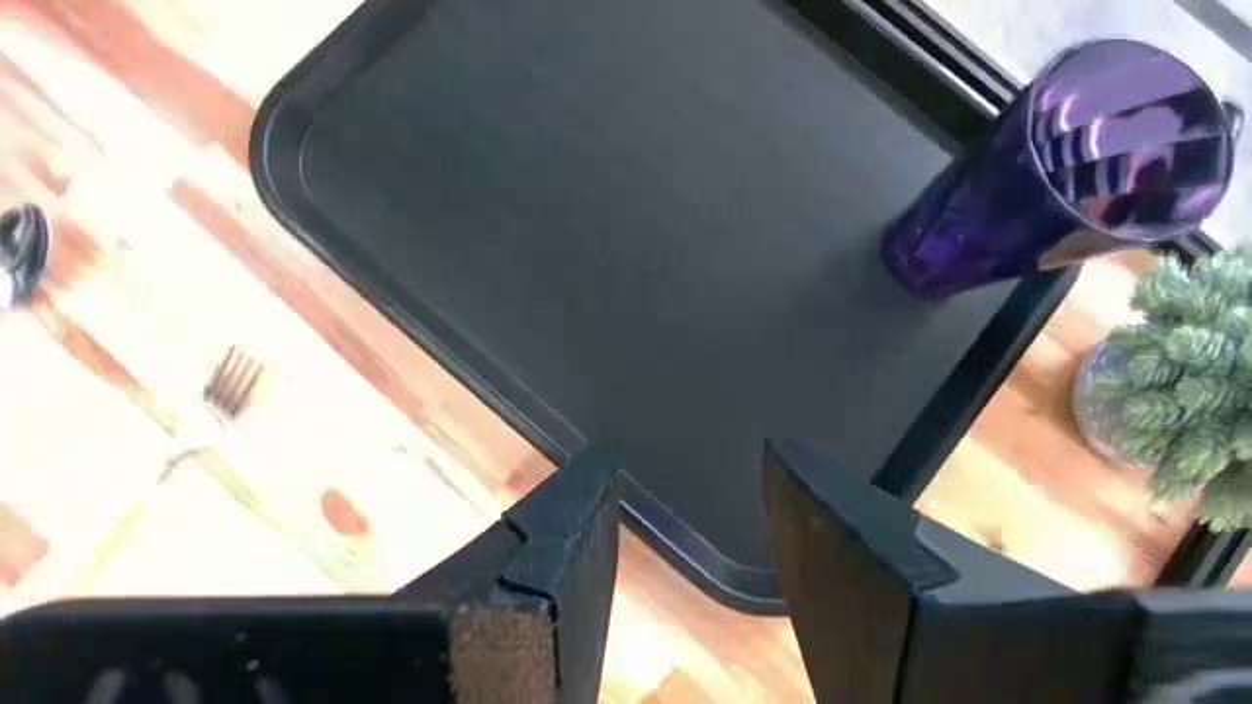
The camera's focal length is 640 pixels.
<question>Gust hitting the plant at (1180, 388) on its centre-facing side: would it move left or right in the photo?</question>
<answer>Right.</answer>
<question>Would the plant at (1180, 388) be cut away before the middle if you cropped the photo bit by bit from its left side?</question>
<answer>No.</answer>
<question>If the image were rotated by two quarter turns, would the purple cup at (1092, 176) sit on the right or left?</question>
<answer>Left.</answer>
